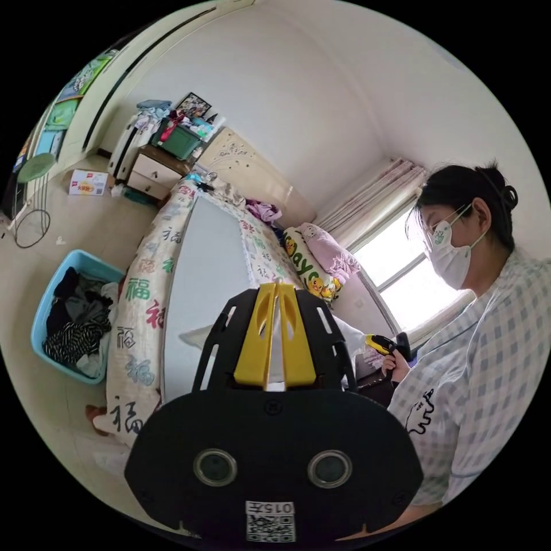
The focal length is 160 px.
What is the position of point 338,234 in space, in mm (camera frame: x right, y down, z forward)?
(902, -683, 2211)

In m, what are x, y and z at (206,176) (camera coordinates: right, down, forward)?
(-0.734, -1.094, 1.385)

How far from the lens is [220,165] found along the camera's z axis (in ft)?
5.218

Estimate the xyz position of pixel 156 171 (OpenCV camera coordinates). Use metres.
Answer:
(-1.099, -0.993, 1.008)

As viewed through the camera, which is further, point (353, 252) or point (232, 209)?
point (353, 252)

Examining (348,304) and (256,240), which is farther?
(348,304)

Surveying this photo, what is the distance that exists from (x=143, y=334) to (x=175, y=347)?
0.344 ft

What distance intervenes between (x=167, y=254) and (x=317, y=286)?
53.32 inches

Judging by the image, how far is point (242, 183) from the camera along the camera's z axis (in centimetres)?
187.8

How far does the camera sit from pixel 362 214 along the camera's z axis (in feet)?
6.579

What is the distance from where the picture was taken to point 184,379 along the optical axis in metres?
0.362

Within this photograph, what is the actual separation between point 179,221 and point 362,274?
2.146 meters

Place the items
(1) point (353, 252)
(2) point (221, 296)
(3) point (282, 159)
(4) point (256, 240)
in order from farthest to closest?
(1) point (353, 252), (3) point (282, 159), (4) point (256, 240), (2) point (221, 296)

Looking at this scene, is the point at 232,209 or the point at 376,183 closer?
the point at 232,209

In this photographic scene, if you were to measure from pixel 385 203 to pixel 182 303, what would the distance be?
2.549 m

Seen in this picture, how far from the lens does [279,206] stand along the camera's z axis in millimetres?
2362

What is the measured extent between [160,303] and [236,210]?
1429 millimetres

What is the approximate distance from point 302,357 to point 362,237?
257.4 centimetres

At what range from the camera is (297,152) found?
5.911 feet

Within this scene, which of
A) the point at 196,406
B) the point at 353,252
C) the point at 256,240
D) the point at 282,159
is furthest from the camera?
the point at 353,252

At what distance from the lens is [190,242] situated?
0.763 metres

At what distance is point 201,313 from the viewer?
56.6 centimetres

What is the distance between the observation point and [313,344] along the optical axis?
7.5 centimetres
